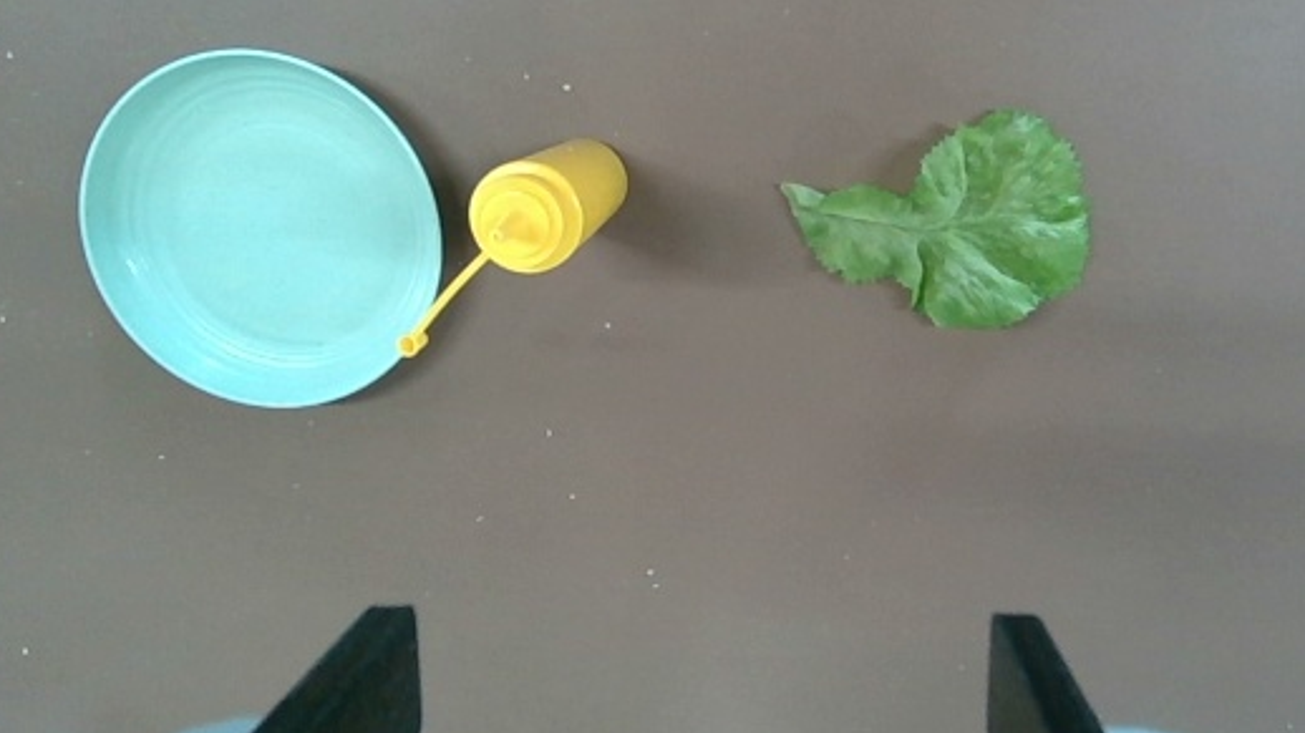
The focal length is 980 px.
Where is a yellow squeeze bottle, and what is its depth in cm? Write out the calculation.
Location: (545, 202)
Edges: (472, 194), (521, 273)
Size in pixels = sqrt((521 - 472)**2 + (273 - 194)**2) = 93 px
Physical size ~ 3.8 cm
Distance = focal length * physical size / size in pixels = 980 * 3.8 / 93 = 40.0 cm
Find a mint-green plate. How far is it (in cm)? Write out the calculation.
Location: (258, 212)
Edges: (99, 134), (416, 319)
Size in pixels = sqrt((416 - 99)**2 + (319 - 134)**2) = 367 px
Physical size ~ 19.2 cm
Distance = focal length * physical size / size in pixels = 980 * 19.2 / 367 = 51.3 cm
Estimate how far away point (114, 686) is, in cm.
62.2
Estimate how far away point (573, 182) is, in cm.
42.3
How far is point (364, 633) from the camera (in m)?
0.138
